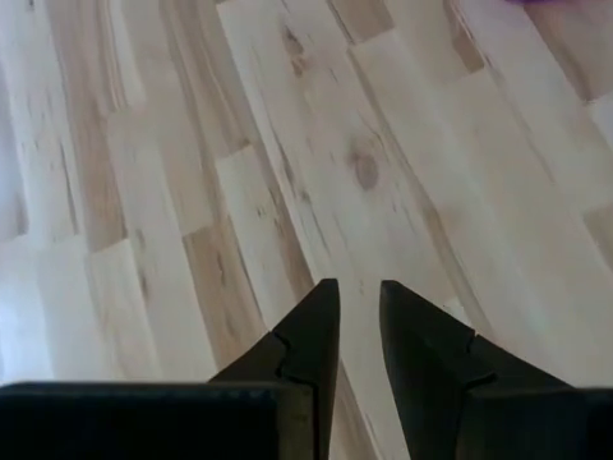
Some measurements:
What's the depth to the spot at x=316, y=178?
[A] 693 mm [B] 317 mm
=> B
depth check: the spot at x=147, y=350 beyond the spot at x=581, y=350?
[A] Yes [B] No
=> A
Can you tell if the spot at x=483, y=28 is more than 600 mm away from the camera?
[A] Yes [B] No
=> B
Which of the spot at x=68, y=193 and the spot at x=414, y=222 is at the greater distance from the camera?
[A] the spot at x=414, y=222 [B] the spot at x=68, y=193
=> B
